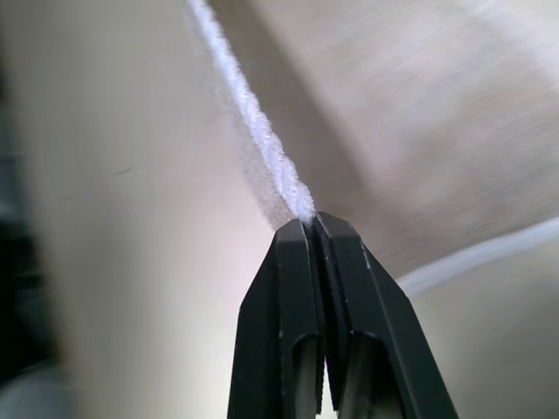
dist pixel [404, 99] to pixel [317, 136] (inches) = 2.2
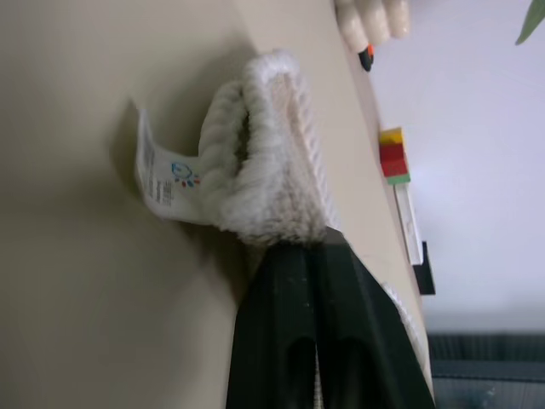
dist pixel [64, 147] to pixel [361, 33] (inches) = 17.2
